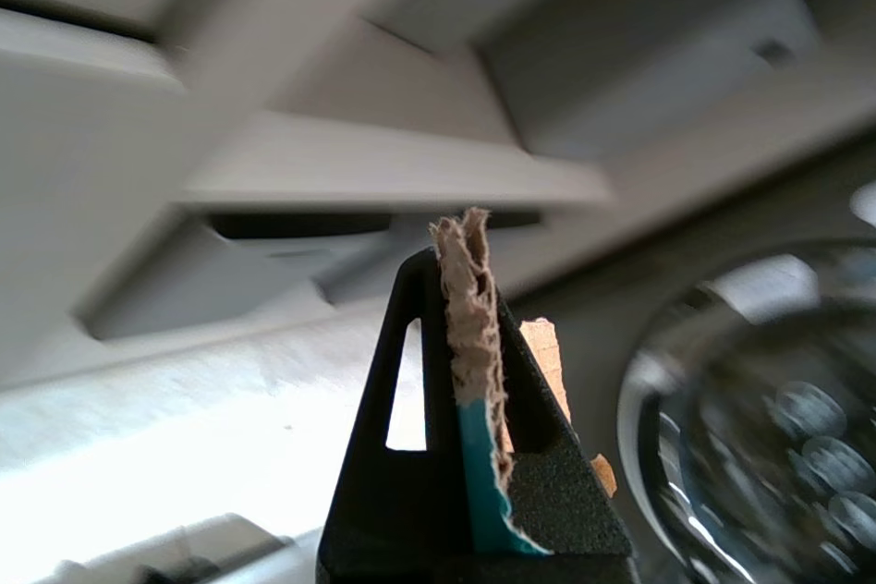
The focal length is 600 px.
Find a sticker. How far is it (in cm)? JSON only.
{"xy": [769, 289], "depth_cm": 77.1}
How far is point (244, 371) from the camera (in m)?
0.877
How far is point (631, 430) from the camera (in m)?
0.910
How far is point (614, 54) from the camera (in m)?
0.617
